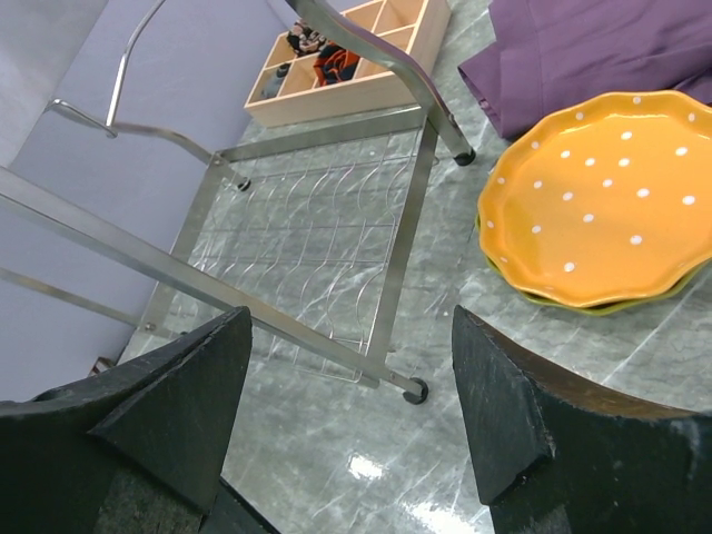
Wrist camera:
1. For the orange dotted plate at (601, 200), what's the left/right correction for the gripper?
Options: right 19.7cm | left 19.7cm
right 19.7cm
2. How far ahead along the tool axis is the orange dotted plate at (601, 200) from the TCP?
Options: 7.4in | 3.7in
7.4in
